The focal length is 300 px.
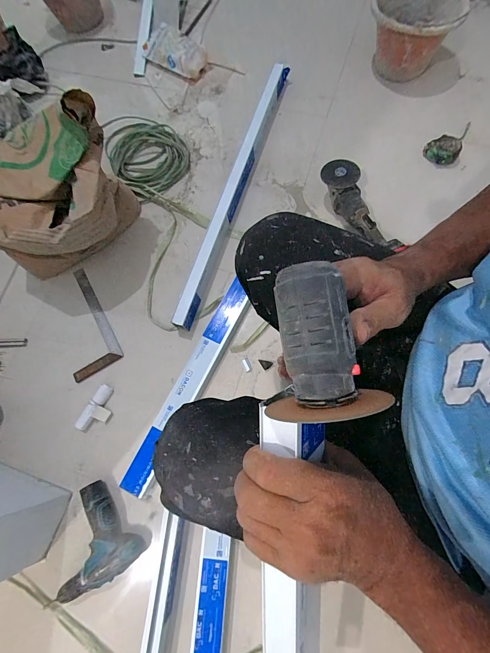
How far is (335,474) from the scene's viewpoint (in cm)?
22.4

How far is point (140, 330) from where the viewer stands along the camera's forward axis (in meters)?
0.813

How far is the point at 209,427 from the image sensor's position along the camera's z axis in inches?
13.24

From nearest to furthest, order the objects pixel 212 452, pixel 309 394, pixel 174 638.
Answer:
pixel 309 394, pixel 212 452, pixel 174 638

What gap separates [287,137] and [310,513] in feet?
3.435

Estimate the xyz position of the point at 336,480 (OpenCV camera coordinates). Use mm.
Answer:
(69, 115, 220)

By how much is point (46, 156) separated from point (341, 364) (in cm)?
80.1

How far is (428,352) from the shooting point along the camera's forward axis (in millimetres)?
299

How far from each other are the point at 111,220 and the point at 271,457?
2.505 ft

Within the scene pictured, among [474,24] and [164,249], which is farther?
[474,24]

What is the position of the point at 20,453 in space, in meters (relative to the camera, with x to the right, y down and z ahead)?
(-0.541, 0.309, 0.749)

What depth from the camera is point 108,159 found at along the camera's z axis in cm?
100.7

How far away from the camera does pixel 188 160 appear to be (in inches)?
38.11

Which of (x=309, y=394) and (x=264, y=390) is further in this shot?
(x=264, y=390)

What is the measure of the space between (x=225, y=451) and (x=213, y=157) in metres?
0.939

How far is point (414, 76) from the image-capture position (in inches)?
38.57

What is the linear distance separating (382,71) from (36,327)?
4.135ft

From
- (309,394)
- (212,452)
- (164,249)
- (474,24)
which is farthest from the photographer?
(474,24)

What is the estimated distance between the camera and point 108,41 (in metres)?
1.149

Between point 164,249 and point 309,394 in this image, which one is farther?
point 164,249

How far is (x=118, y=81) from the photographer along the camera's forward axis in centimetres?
108.4

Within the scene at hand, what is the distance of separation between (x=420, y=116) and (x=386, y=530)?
1273 mm

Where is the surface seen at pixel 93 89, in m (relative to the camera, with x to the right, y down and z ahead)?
(-0.527, -0.831, 1.120)
